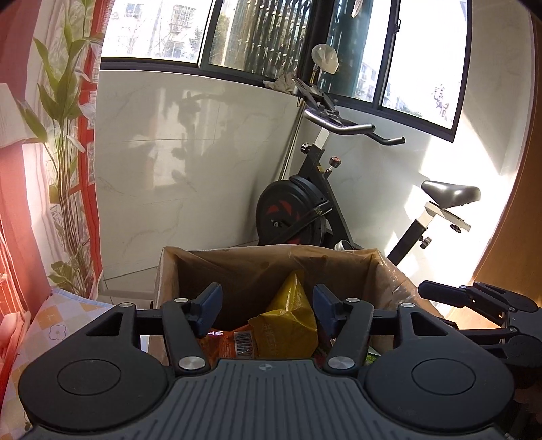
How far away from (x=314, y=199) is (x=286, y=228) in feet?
0.75

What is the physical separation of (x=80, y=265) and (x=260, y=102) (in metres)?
1.17

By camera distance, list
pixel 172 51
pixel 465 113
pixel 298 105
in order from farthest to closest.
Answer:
pixel 298 105 → pixel 172 51 → pixel 465 113

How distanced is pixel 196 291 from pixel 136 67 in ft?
3.44

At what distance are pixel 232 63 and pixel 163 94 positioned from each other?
1.645 feet

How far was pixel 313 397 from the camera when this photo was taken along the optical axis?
0.157 feet

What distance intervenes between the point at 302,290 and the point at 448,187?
0.71 m

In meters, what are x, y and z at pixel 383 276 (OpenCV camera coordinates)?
(0.169, 0.069, 0.333)

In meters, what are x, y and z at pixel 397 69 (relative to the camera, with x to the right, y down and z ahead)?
(0.745, -0.907, 1.090)

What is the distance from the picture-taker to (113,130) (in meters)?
0.84

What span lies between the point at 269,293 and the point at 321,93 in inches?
44.20

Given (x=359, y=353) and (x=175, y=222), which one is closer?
(x=359, y=353)

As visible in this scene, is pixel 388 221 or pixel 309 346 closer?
pixel 309 346

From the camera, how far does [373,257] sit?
0.36 meters

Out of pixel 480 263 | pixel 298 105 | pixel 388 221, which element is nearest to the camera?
pixel 480 263

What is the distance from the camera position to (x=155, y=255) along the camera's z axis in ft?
4.18

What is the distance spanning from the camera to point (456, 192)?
2.110 ft

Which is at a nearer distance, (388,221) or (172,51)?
(172,51)

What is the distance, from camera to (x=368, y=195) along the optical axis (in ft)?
4.17

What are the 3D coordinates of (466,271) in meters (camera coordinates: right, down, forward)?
(0.830, 0.178, 0.797)

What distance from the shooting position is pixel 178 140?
1.08 m

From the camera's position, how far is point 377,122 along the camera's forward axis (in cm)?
113.8

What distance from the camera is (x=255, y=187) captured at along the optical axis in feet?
5.06
